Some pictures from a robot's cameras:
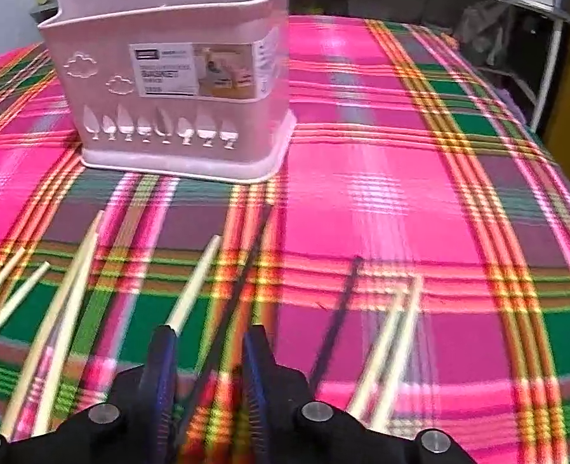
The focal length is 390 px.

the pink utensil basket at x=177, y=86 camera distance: 7.8 in
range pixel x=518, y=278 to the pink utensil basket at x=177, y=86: 8.3 in
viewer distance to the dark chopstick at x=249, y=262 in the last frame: 7.4 in
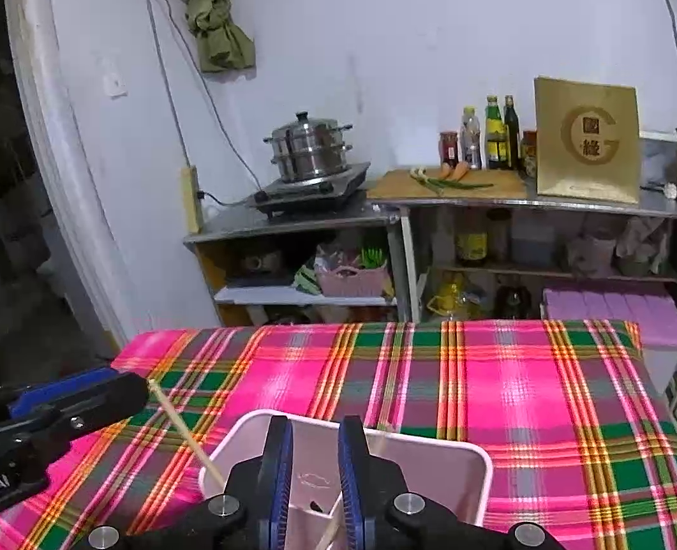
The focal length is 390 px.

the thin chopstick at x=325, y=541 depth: 6.4 in
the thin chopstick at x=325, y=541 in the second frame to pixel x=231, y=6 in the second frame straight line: 66.4 in
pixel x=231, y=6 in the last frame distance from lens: 49.5 in
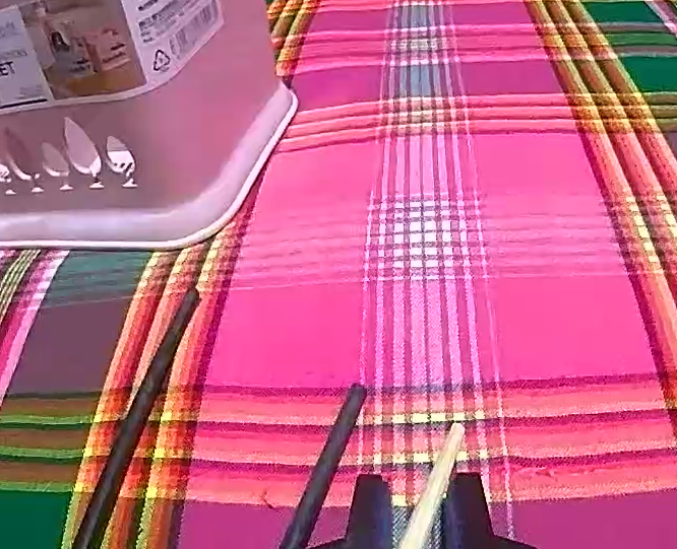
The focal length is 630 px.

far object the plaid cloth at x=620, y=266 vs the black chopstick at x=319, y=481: the plaid cloth
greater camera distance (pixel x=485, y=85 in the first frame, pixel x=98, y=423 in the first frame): pixel x=485, y=85 in the first frame
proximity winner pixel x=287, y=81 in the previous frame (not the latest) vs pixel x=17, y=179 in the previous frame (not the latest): pixel x=287, y=81 in the previous frame (not the latest)
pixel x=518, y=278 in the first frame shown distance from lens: 7.2 in
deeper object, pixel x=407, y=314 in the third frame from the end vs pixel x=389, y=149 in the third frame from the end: pixel x=389, y=149 in the third frame from the end
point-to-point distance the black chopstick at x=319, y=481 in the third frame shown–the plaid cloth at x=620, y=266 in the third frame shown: 3.8 in
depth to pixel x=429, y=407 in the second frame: 14.9 in
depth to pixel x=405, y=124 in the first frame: 11.3 in
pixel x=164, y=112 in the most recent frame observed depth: 6.6 in
